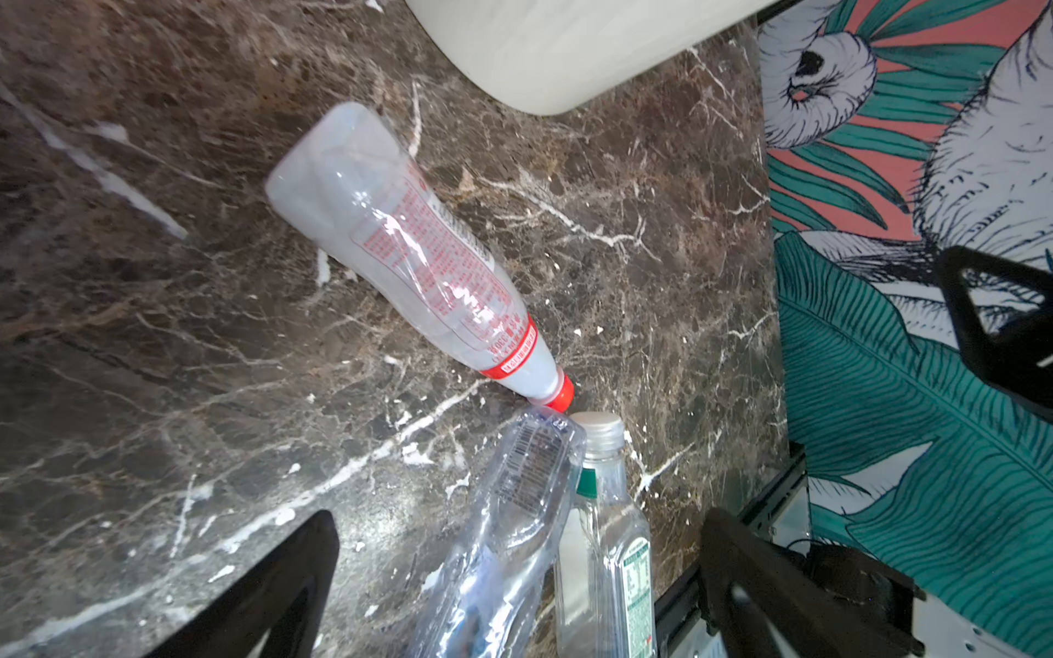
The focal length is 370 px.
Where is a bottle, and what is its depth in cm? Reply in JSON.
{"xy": [349, 190], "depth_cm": 14.3}
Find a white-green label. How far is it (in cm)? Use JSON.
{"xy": [638, 556], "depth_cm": 24.6}
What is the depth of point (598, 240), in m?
0.327
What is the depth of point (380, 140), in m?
0.148
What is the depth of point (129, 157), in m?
0.146
